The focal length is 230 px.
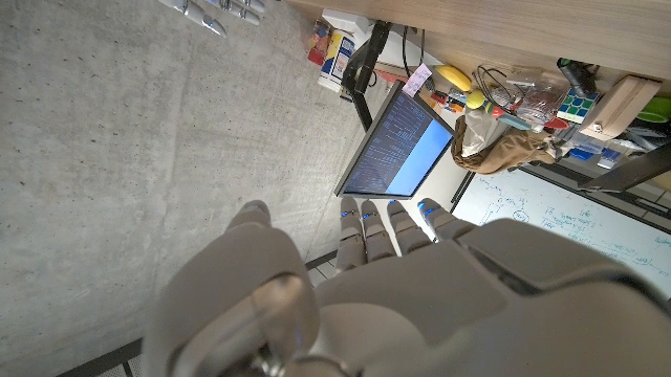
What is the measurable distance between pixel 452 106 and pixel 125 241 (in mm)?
1951

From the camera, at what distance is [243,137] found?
1102 mm

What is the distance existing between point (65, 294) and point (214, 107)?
32.82 inches

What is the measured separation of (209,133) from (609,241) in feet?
7.266

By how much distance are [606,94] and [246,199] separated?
1.350 meters

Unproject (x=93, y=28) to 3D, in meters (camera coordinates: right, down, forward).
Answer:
(-0.645, -0.419, 0.618)

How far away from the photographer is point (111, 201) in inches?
32.62

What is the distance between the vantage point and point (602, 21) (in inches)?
11.72

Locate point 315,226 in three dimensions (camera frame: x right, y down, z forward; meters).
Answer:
(-0.182, 0.207, 1.964)

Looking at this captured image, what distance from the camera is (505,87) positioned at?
72.7 centimetres

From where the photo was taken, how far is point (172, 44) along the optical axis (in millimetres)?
755

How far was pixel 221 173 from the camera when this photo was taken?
1.104m

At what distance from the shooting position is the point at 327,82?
3.400 feet

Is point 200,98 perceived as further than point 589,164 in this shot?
No

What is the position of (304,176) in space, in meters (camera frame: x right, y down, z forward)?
(-0.215, -0.146, 1.559)

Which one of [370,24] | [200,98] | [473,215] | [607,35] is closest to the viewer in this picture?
[607,35]

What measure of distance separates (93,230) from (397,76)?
135.4 centimetres

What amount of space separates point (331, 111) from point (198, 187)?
0.861 m

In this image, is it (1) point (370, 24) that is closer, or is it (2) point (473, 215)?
(1) point (370, 24)

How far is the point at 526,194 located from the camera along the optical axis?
5.161ft

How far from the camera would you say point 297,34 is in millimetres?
1059

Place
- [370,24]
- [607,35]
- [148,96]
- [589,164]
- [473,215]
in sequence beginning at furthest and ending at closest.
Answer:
[473,215], [589,164], [148,96], [370,24], [607,35]
